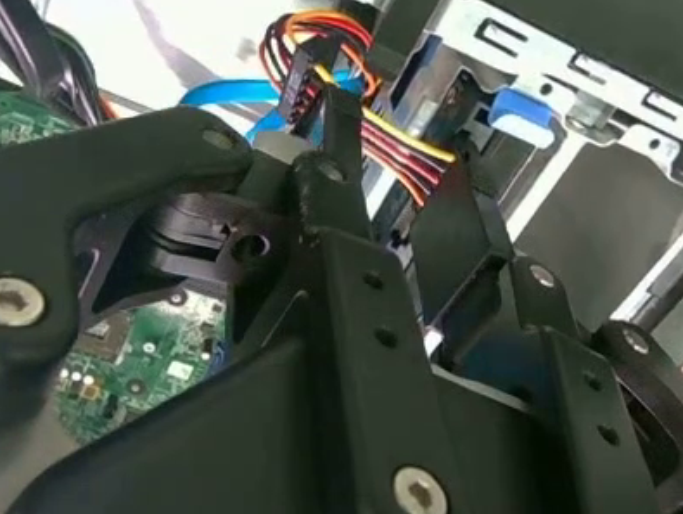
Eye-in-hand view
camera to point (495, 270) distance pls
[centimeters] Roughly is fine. 12 cm
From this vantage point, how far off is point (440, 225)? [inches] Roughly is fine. 6 in
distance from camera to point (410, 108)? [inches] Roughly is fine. 8 in
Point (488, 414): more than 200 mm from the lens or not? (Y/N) N
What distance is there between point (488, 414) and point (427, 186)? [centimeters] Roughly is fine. 10 cm
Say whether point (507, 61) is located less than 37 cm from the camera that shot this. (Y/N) Y
